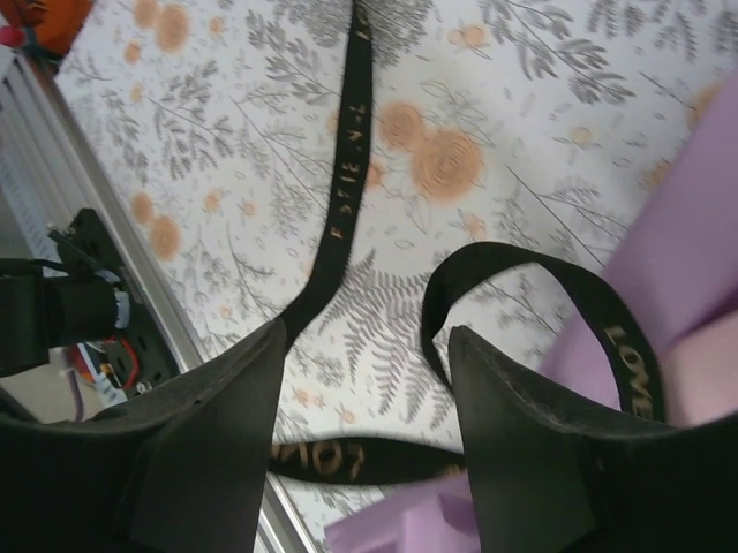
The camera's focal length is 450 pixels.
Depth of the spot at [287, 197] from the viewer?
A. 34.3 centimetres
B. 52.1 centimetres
A

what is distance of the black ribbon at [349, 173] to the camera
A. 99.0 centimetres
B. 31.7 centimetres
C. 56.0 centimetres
B

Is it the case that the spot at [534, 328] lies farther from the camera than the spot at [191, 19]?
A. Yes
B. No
B

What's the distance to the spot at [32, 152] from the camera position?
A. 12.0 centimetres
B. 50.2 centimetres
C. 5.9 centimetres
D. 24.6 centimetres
B

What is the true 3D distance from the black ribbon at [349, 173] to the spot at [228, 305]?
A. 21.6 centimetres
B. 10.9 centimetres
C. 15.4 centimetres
C

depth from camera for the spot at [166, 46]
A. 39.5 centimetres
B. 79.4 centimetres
A

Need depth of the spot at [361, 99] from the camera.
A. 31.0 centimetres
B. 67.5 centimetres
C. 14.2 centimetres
A

